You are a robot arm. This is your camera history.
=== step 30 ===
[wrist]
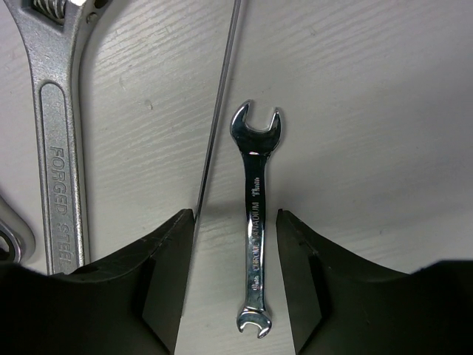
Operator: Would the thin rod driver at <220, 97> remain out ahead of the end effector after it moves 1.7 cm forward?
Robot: Yes
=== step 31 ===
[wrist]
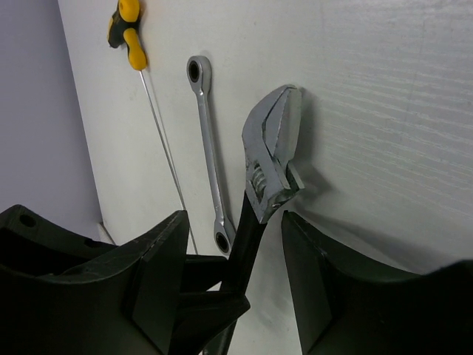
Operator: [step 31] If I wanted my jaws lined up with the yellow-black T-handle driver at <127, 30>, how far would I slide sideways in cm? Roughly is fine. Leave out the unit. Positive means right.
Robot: -9
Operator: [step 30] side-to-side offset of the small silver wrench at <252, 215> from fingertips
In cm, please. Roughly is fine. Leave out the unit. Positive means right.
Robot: +1
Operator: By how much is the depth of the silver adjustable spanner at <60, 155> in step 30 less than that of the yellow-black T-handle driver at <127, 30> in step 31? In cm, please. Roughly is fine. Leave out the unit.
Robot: 9
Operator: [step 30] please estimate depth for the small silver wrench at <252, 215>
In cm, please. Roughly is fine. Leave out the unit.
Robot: 15
